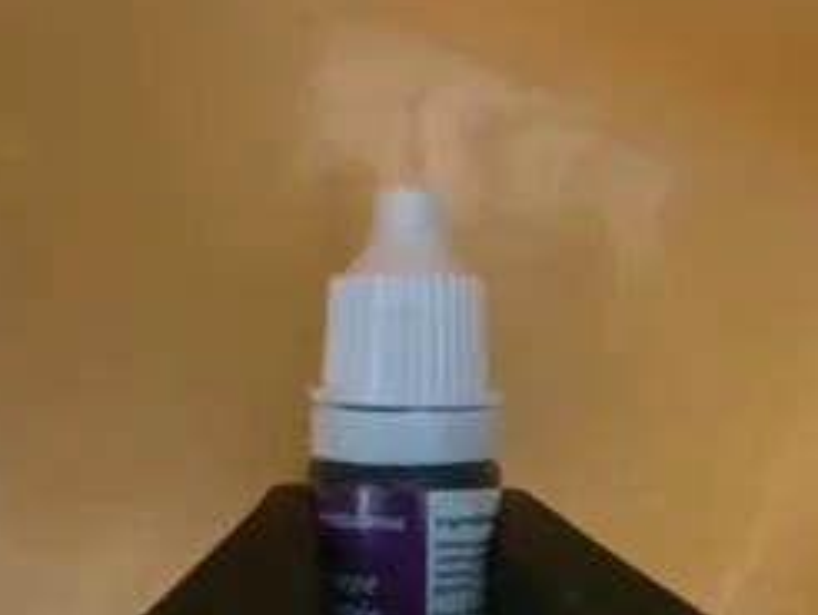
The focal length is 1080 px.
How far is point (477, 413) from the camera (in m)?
0.098
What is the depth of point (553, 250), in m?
0.121
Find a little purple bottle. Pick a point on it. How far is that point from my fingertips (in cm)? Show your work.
Where the fingertips would meet: pixel (394, 547), depth ≈ 10.9 cm
Little purple bottle: pixel (407, 430), depth ≈ 9.5 cm
Forward = object depth - fingertip depth = 9.5 - 10.9 = -1.4 cm
Right of the fingertips ≈ 0.0 cm
Down from the fingertips ≈ -1.3 cm
Total distance = √(forward² + right² + down²) = √((-1.4)² + 0.0² + (-1.3)²) = 1.9 cm
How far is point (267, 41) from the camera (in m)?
0.109
